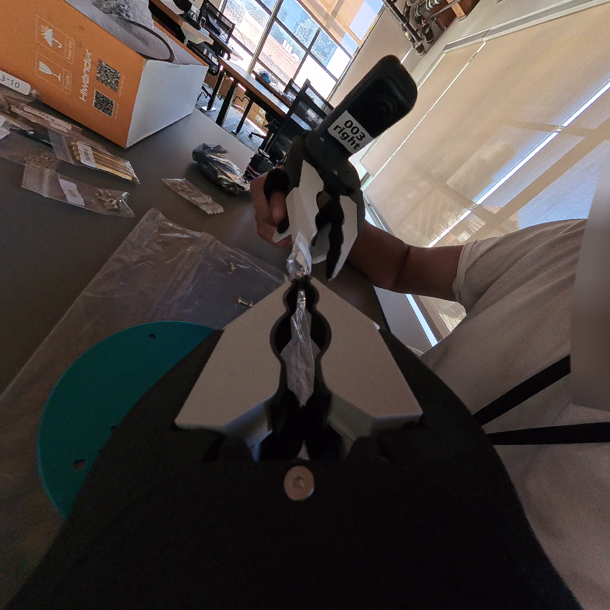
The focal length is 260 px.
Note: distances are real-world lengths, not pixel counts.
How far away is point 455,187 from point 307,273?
2.97 metres

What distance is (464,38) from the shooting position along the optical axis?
354.3cm

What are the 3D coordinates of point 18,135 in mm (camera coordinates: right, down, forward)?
(-223, -133, 200)

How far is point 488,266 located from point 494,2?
5.40 m

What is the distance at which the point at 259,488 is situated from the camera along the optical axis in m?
0.05

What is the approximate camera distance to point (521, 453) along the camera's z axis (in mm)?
266

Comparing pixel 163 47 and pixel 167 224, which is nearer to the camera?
pixel 167 224

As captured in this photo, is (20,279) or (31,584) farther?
(20,279)

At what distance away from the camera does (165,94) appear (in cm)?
32.3

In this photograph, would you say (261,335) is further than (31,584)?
Yes

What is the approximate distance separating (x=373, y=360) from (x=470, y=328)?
35.5cm

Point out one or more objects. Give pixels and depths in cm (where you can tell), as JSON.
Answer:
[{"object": "clear plastic sheet", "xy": [171, 264]}, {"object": "teal plate", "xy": [115, 379], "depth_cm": 13.3}, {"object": "orange cardboard box", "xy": [82, 72], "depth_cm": 23.1}]

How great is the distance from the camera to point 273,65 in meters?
4.96

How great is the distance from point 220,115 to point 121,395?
8.918 feet

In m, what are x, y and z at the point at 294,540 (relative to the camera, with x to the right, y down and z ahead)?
(-0.002, 0.039, 0.043)

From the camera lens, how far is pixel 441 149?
2.96 meters

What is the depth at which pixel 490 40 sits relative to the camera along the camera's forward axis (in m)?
3.13

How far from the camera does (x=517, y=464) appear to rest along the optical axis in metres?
0.27
